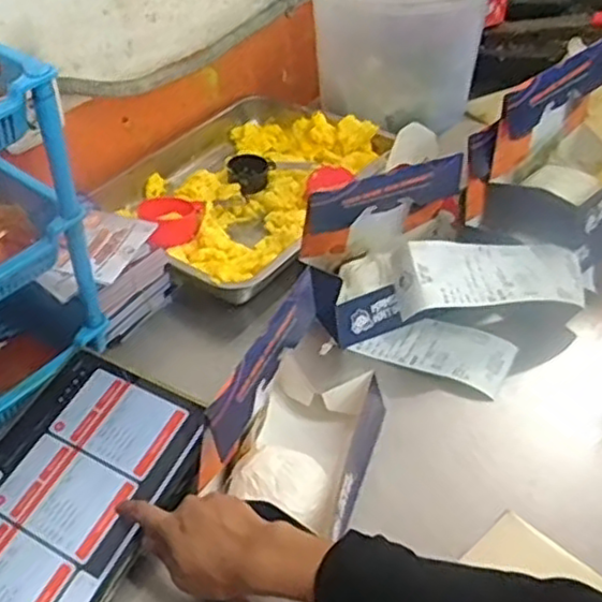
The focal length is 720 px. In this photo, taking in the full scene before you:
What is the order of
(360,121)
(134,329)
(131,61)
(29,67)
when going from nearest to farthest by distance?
(29,67), (134,329), (131,61), (360,121)

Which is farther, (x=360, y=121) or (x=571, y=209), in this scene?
(x=360, y=121)

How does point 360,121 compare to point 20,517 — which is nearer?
point 20,517

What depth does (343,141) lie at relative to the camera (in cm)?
99.0

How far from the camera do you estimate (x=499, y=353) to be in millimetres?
747

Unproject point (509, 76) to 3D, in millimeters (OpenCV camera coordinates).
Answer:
(334, -368, 1182)

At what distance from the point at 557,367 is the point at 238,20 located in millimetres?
641

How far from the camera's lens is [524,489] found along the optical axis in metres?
0.637

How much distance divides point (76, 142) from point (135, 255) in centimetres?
23.7

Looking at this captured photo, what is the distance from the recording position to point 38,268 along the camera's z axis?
624 millimetres

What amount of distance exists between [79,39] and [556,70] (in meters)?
0.530

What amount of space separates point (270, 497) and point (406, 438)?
0.150 metres

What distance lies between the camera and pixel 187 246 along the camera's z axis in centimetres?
86.0

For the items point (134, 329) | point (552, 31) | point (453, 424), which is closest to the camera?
point (453, 424)

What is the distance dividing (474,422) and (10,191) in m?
0.498

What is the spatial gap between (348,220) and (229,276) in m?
0.144

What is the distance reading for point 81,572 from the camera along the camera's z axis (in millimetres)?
553

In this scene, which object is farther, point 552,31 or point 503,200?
point 552,31

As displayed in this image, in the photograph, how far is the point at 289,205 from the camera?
3.034 ft

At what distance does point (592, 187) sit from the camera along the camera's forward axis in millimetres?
834

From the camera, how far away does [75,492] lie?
0.594 m

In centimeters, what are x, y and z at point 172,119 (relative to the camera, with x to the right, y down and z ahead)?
(-18.6, -26.1, 99.9)

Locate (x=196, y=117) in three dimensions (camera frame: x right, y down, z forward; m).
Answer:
(-0.155, -0.272, 1.031)
